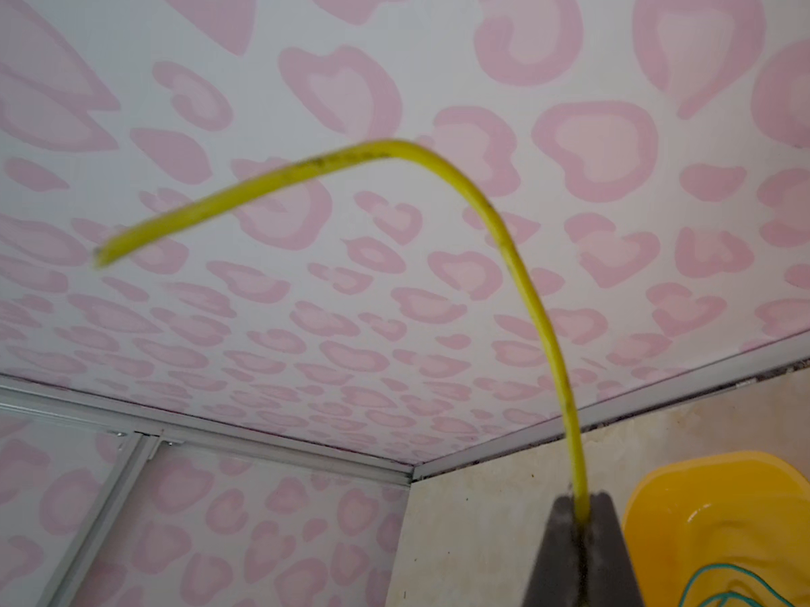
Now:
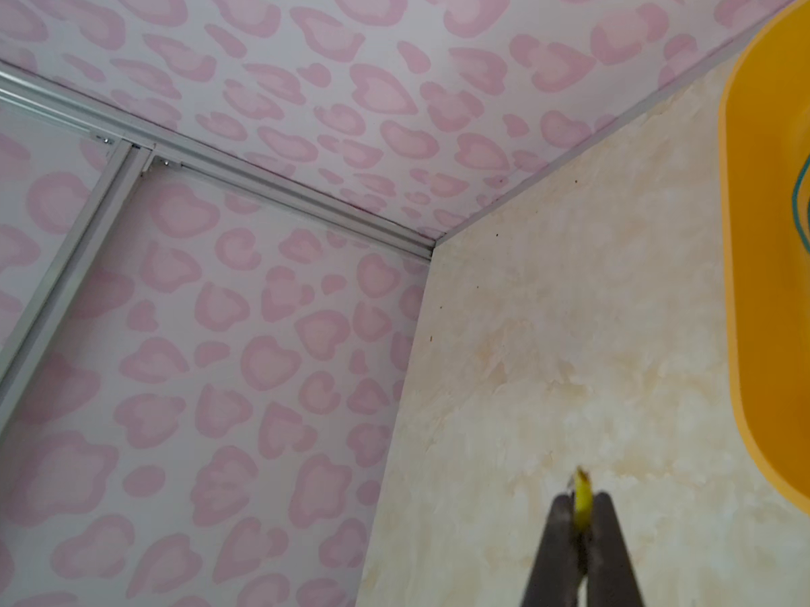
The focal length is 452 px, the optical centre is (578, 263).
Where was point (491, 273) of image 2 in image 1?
[461, 542]
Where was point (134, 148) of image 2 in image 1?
[144, 437]
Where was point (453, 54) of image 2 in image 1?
[427, 383]
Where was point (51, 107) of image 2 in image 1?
[76, 414]
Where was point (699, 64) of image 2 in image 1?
[624, 400]
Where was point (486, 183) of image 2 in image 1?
[458, 438]
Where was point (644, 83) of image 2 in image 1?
[585, 399]
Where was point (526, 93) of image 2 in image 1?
[488, 401]
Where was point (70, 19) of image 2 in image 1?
[109, 365]
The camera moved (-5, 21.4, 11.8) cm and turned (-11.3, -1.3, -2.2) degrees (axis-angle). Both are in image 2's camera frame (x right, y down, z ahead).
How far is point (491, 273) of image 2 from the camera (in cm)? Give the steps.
In image 1: (461, 542)
Lens distortion: small, but non-square pixels can throw off triangulation
Depth ≈ 57.3 cm
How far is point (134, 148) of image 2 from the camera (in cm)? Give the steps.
In image 1: (144, 437)
Lens distortion: small, but non-square pixels can throw off triangulation
Depth ≈ 57.7 cm
